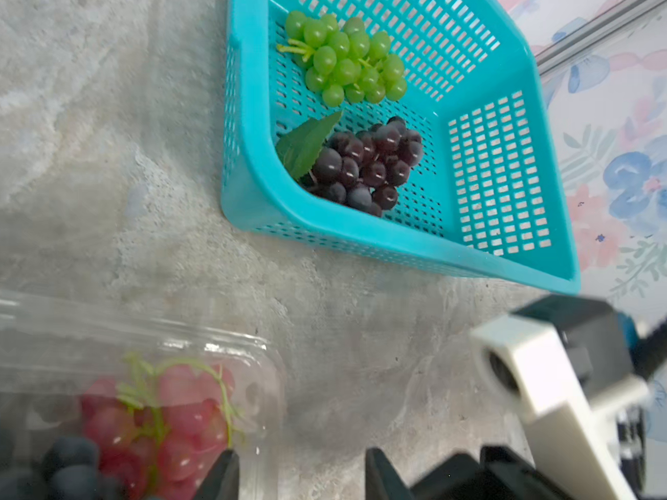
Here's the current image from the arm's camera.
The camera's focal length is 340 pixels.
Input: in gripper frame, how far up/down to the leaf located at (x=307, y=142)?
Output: 5.7 centimeters up.
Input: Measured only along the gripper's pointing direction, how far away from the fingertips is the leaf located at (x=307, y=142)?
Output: Roughly 15.9 centimeters.
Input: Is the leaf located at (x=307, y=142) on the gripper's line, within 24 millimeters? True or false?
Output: False.
